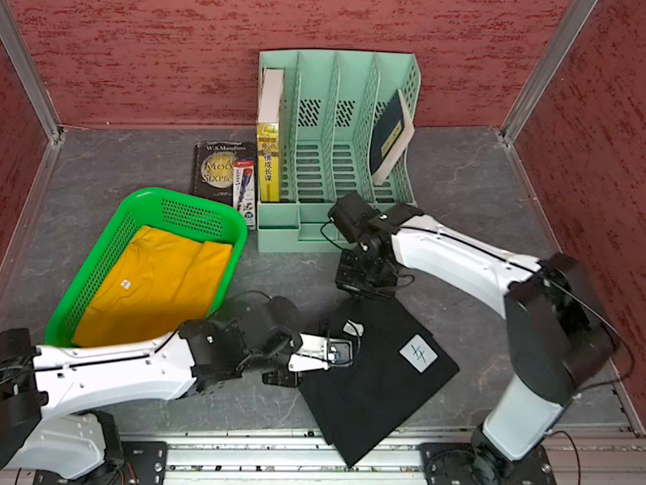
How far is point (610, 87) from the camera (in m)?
0.922
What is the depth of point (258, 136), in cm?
88.8
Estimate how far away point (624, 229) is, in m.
0.887
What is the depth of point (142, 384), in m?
0.515
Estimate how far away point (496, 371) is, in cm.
86.1
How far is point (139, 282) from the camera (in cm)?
91.8
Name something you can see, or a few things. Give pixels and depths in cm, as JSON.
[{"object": "dark green notebook", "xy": [390, 135], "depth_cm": 104.2}, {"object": "yellow book", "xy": [268, 120], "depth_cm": 87.1}, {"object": "black moon book", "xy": [214, 160], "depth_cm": 114.0}, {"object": "pencil box", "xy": [244, 172], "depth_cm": 109.3}]
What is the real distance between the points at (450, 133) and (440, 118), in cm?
5.1
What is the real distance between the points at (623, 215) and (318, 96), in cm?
63.4
